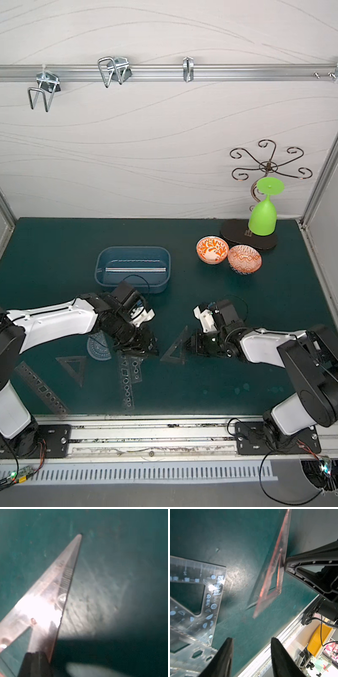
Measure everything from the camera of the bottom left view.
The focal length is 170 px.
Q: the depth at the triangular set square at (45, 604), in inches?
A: Around 3.8 in.
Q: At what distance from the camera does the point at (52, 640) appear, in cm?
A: The point at (52, 640) sits about 9.8 cm away.
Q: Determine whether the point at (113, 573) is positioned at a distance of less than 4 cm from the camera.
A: no
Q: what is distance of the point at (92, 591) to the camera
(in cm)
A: Around 8.3 cm.
